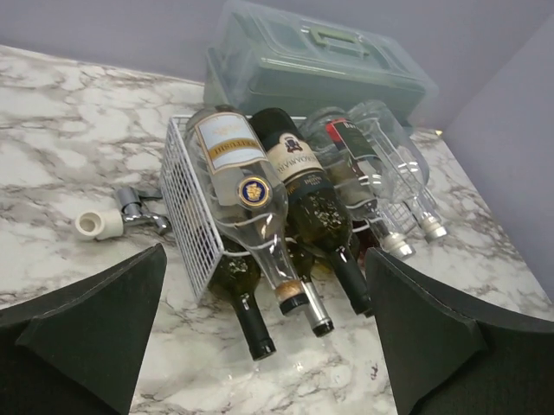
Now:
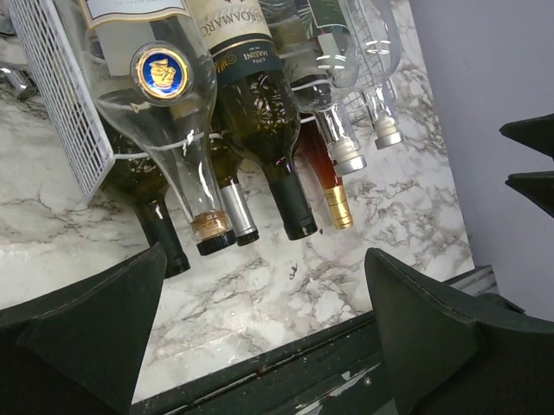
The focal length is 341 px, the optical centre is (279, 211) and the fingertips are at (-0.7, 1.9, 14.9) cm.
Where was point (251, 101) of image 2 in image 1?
[313, 210]
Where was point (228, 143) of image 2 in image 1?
[301, 244]
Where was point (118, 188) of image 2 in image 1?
[221, 285]
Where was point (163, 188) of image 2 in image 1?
[253, 284]
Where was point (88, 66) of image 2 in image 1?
[209, 201]
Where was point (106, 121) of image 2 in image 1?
[219, 229]
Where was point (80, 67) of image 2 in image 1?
[206, 200]
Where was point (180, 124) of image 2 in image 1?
[266, 226]
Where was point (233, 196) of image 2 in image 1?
[308, 293]
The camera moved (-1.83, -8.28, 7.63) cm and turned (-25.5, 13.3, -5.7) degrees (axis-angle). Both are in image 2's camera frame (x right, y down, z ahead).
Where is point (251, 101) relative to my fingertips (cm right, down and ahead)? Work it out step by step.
Match in image 1: (313, 210)
Lens distortion: small
Without the rotation = (313, 210) rotated by (25.5, -13.3, 5.7) degrees = (240, 46)
Parallax in y = 46 - 101 = -55 px
Pixels from centre = 46 - 211 = -165 px
Depth = (focal length · move down - pixels from centre · move ahead) / parallax = (341 · (-8.28) - (-165) · 7.63) / (-55) = (-2823.48 - (-1258.95)) / (-55) = -1564.53 / (-55) = 28.4 cm
Right of the camera = (x - centre x) · depth / focal length = (251 - 279) · 28.4 / 341 = -2.3 cm
Down from the camera = (y - centre y) · depth / focal length = (101 - 211) · 28.4 / 341 = -9.2 cm
Offset = (right, down, depth) - fingertips = (-2.3, -9.2, 28.4) - (-0.7, 1.9, 14.9) = (-1.6, -11.1, 13.5) cm
Between the fingers? no
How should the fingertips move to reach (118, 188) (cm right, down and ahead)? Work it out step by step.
Match in image 1: (221, 285)
Lens distortion: small
Without the rotation = (221, 285) rotated by (25.5, -13.3, 5.7) degrees = (133, 119)
Parallax in y = 119 - 188 = -69 px
Pixels from centre = 119 - 211 = -92 px
Depth = (focal length · move down - pixels from centre · move ahead) / parallax = (341 · (-8.28) - (-92) · 7.63) / (-69) = (-2823.48 - (-701.96)) / (-69) = -2121.52 / (-69) = 30.7 cm
Right of the camera ≈ -14.7 cm
Down from the camera ≈ -2.2 cm
Offset = (right, down, depth) - fingertips = (-14.7, -2.2, 30.7) - (-0.7, 1.9, 14.9) = (-14.0, -4.1, 15.8) cm
Between the fingers? no
